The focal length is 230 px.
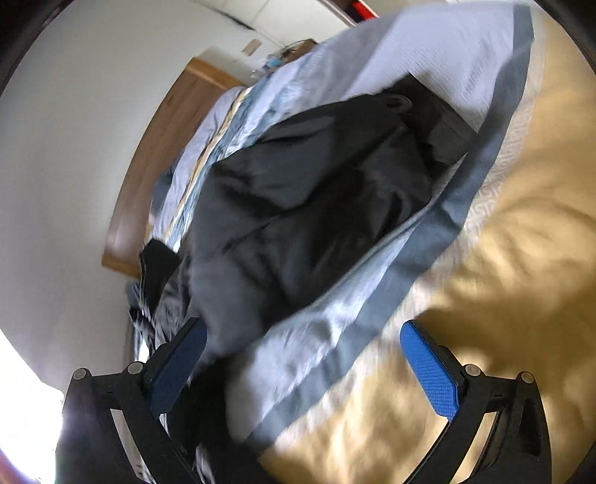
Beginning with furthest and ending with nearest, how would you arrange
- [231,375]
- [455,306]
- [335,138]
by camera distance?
[231,375] → [335,138] → [455,306]

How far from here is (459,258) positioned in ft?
0.32

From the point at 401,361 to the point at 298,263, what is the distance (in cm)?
7.7

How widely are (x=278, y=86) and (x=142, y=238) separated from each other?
1.68 m

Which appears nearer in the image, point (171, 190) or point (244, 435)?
point (244, 435)

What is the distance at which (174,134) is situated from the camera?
4.300 ft

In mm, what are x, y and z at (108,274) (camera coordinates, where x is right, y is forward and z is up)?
(-1799, 1551, -193)

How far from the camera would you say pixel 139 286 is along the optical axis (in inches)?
60.82

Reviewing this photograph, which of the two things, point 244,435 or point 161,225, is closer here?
point 244,435

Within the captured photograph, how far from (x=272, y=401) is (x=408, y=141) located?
205mm

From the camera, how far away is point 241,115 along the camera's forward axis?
0.74m

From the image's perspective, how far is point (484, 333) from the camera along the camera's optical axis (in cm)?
7.6

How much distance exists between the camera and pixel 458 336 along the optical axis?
85mm

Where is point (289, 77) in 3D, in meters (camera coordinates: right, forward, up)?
(-0.033, 0.423, 0.415)

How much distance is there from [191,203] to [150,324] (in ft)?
1.71

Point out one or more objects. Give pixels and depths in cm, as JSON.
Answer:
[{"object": "jacket", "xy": [316, 201], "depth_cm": 12.3}]

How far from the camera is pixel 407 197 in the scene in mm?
112

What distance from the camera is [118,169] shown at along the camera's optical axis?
125.1cm
